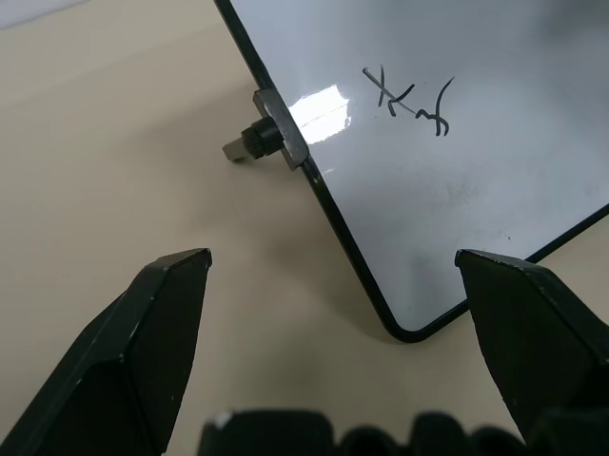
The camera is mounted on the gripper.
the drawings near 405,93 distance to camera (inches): 6.2
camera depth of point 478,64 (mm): 167
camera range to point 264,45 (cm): 14.6
